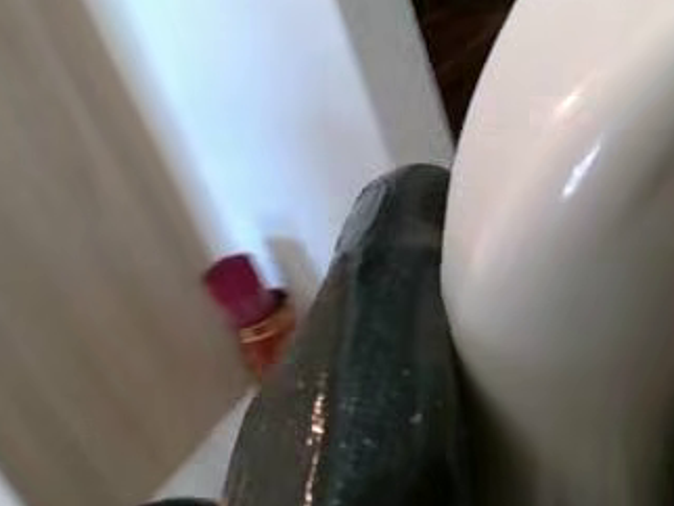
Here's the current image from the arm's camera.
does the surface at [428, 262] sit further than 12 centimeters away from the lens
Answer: No
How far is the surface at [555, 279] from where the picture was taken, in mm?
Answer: 55 millimeters
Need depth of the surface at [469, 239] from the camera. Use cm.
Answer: 6.0 centimeters
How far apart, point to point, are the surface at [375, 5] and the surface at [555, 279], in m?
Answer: 1.029 meters
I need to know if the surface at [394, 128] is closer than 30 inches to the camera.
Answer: No
